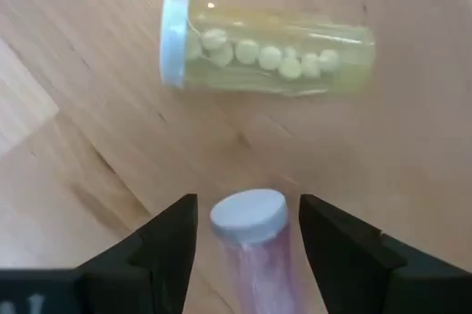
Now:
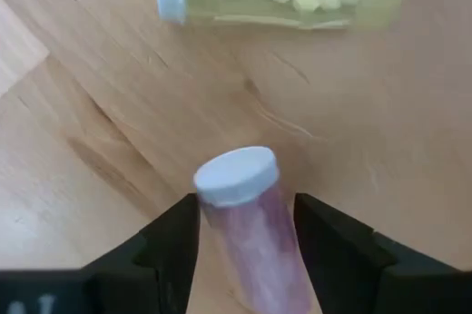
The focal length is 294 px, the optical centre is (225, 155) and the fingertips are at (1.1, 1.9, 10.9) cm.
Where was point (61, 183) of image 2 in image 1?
[58, 226]
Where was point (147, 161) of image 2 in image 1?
[145, 209]
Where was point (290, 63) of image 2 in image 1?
[278, 122]
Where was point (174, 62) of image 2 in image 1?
[173, 119]
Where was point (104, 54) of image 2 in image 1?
[110, 112]
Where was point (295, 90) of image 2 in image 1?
[283, 145]
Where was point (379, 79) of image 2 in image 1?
[359, 137]
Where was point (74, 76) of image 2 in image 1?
[81, 130]
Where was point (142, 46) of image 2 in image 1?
[145, 106]
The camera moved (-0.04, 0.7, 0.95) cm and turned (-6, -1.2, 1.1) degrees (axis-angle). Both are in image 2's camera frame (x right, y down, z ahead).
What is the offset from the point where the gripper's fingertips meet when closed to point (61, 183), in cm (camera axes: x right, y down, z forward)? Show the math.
Match in image 1: (58, 226)
Lens distortion: small, but the shift is too small to rely on once the turn is undone
Estimated depth ≈ 10.8 cm
Right of the camera = (x − centre x) × depth ÷ focal length = (61 − 225) × 10.8 ÷ 294 = -6.0 cm
Down from the camera = (y − centre y) × depth ÷ focal length = (183 − 155) × 10.8 ÷ 294 = 1.0 cm
Offset = (right, down, depth) − fingertips = (-6.0, 1.0, 10.8) − (1.1, 1.9, 10.9) = (-7.1, -0.9, -0.1) cm
If I closed now, would that point be between the fingertips? no
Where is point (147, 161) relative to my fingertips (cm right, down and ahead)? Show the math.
Match in image 1: (145, 209)
Lens distortion: small
Without the rotation = (145, 209) rotated by (6, 1.2, -1.1) degrees = (153, 179)
Shift in y = 179 − 161 = 18 px
Pixels from centre = 179 − 155 = 24 px
Depth = (focal length × move down − pixels from centre × move ahead) ÷ shift = (294 × 0.7 − 24 × 0.95) ÷ 18 = (205.8 − 22.8) ÷ 18 = 183 ÷ 18 = 10.2 cm
Right of the camera = (x − centre x) × depth ÷ focal length = (147 − 225) × 10.2 ÷ 294 = -2.7 cm
Down from the camera = (y − centre y) × depth ÷ focal length = (161 − 155) × 10.2 ÷ 294 = 0.2 cm
Offset = (right, down, depth) − fingertips = (-2.7, 0.2, 10.2) − (1.1, 1.9, 10.9) = (-3.8, -1.7, -0.7) cm
If I closed now, would that point be between the fingertips? maybe
